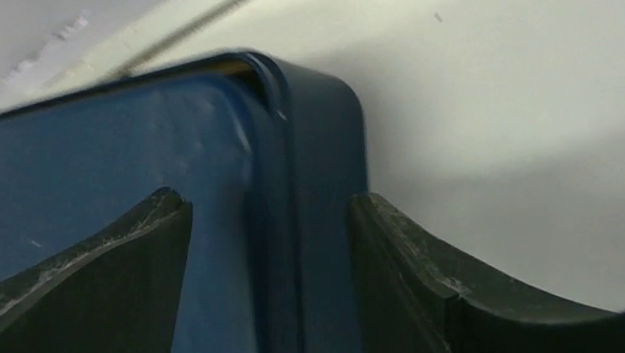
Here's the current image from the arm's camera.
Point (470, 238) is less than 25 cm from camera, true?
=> yes
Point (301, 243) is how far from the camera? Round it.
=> The camera is 17 cm from point (301, 243).
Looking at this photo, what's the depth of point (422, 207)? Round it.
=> It's roughly 20 cm from the lens.
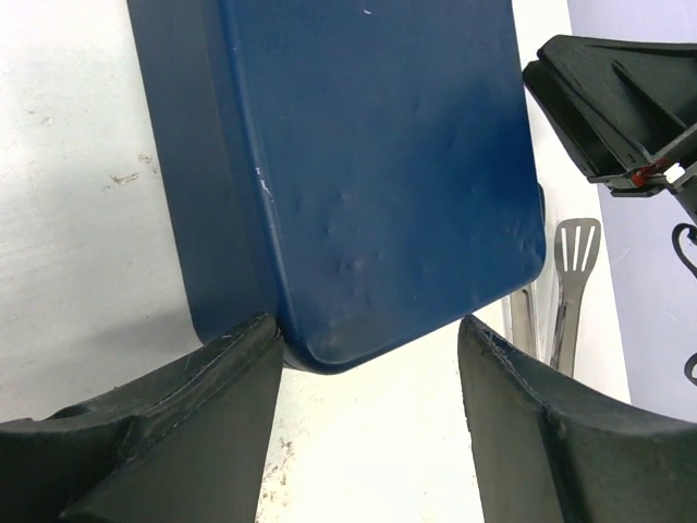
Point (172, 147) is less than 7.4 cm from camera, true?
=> no
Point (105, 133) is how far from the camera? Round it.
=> The camera is 18 cm from point (105, 133).
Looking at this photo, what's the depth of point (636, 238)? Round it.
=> It's roughly 57 cm from the lens.
